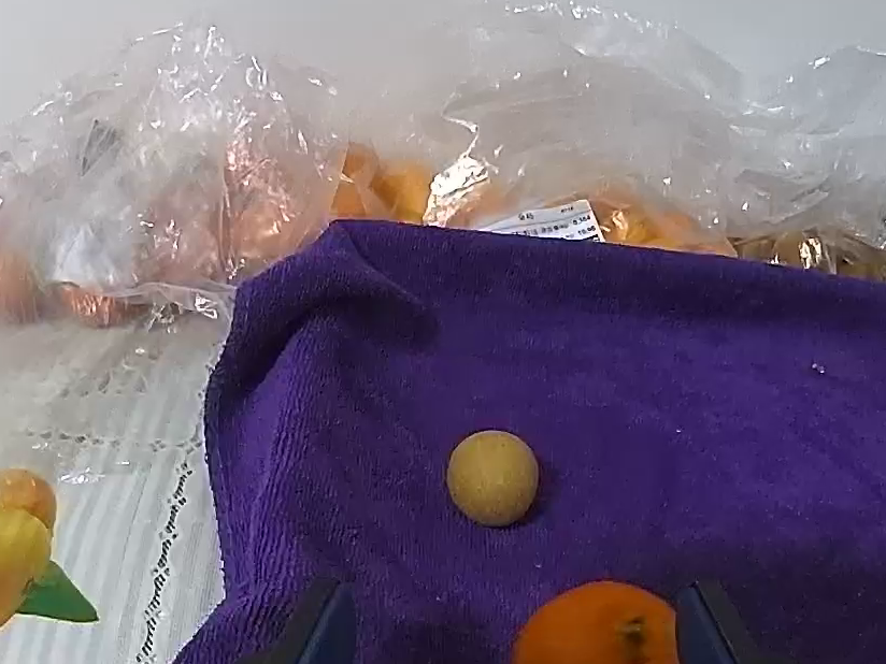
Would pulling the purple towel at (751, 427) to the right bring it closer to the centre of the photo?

no

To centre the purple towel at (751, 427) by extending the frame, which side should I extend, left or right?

right

